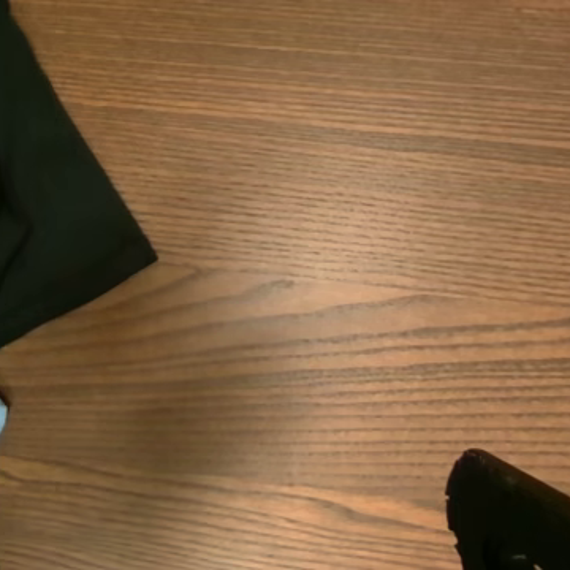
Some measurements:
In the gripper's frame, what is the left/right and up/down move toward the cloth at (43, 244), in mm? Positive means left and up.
96, -38
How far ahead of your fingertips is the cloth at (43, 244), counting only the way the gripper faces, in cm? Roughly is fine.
21
